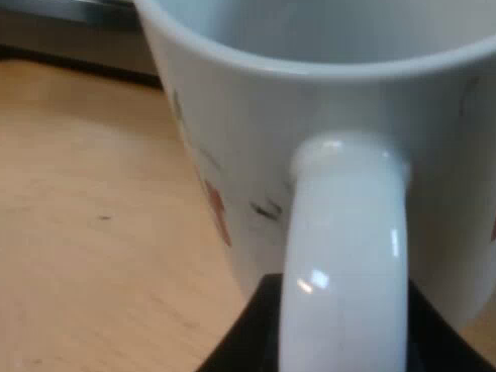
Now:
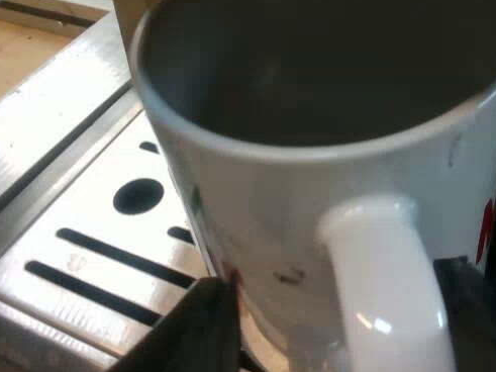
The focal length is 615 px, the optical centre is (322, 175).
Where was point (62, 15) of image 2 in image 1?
out of view
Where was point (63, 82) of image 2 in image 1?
out of view
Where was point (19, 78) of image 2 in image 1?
out of view
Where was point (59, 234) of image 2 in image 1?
out of view
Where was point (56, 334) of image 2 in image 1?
out of view
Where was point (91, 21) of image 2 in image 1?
out of view
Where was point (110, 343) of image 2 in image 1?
out of view
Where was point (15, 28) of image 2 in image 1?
out of view
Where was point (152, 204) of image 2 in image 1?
out of view
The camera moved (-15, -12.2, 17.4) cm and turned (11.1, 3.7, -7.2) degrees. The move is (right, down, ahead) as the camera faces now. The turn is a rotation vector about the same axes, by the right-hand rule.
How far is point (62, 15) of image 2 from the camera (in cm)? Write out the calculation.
In image 1: out of view, so can't triangulate
Depth ~ 41.1 cm
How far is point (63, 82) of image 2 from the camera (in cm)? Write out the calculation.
In image 1: out of view, so can't triangulate
Depth ~ 30.1 cm
